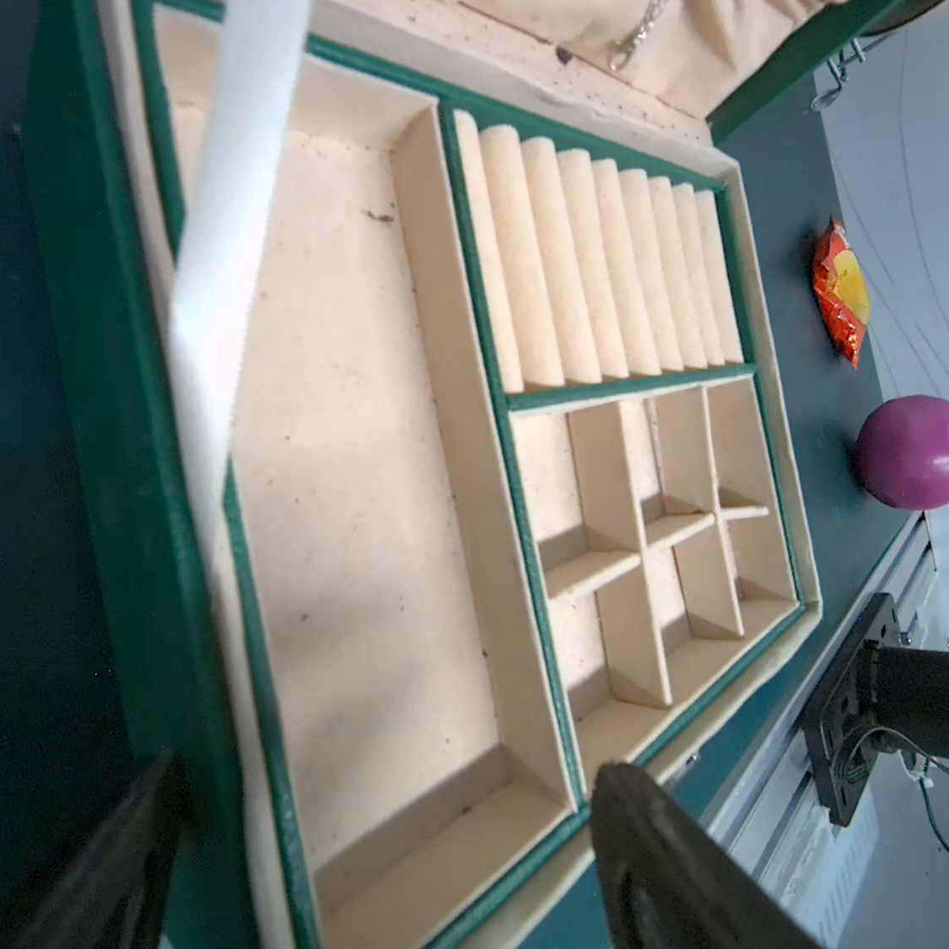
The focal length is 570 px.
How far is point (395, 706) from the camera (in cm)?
11.8
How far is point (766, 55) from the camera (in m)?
0.193
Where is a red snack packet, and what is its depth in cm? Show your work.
Location: (838, 273)
Edges: (823, 235), (860, 348)
Size in the image = sqrt((860 - 823)^2 + (348 - 235)^2) = 119 px
True size ≈ 9.1 cm
Depth = focal length * true size / size in the image = 570 * 9.1 / 119 = 43.6 cm
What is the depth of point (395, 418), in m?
0.127
